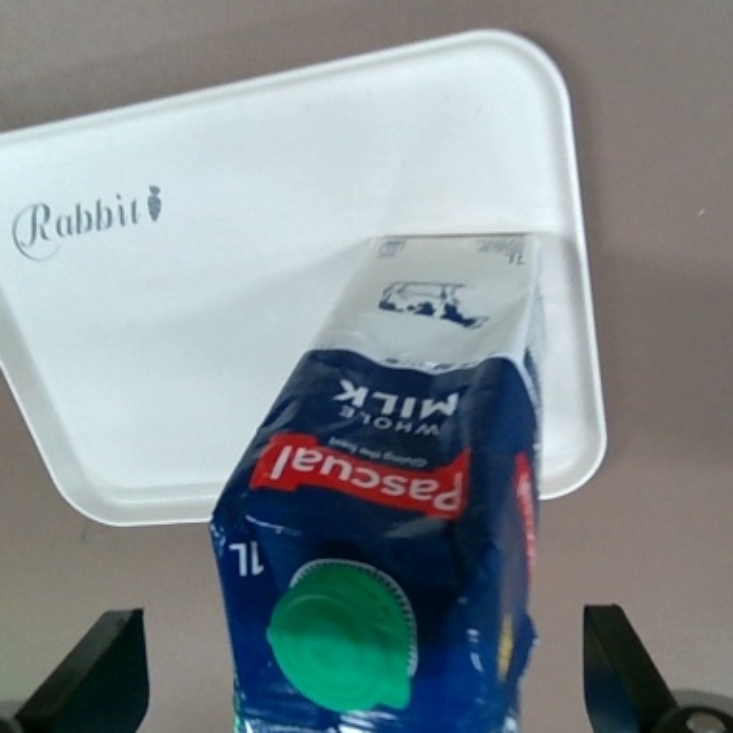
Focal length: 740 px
What's the horizontal offset of the green cap from the tool tip in this view? [meters] Just the number. Use signs: + is left.
+0.004
Estimate the camera's range to the green cap. [meters] Just the number.
0.150
